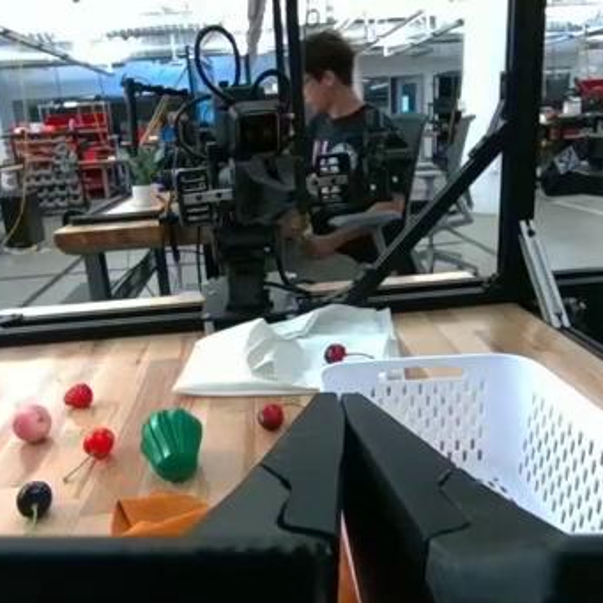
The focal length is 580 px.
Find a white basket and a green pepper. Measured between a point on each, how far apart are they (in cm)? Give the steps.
White basket: at (501, 416), depth: about 40.1 cm
Green pepper: at (172, 427), depth: about 43.7 cm
Difference across the image: about 23.8 cm
Depth difference = 43.7 - 40.1 = 3.6 cm
Distance = sqrt(difference across the image^2 + depth difference^2) = sqrt(23.8^2 + 3.6^2) = 24.1 cm
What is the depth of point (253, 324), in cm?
63.5
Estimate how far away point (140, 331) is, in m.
0.760
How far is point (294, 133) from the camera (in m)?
0.641
